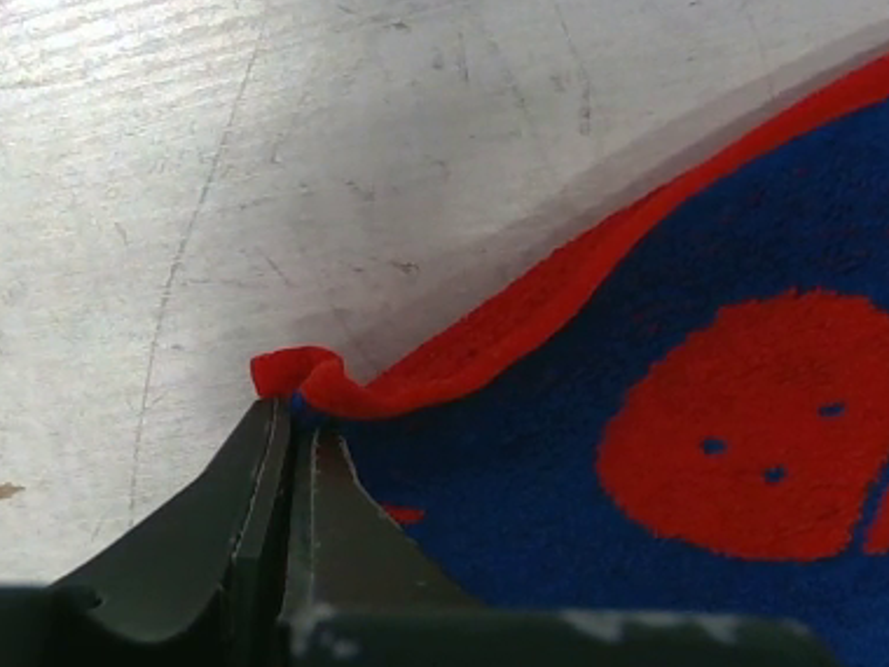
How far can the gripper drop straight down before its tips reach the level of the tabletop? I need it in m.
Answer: 0.018 m
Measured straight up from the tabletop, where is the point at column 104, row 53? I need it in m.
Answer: 0.000 m
